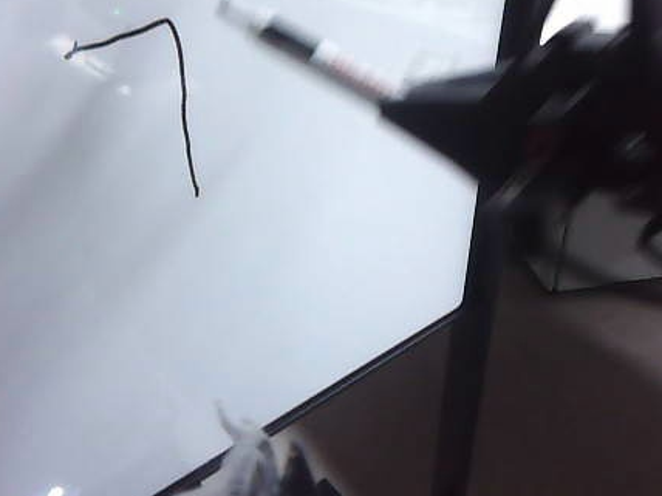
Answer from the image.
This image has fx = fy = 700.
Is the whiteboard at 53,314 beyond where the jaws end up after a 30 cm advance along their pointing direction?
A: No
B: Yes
A
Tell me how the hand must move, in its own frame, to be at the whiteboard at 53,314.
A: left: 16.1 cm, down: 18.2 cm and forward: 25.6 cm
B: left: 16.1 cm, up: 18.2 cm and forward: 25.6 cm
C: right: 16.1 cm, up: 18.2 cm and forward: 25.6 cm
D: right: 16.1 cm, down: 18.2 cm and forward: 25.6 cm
A
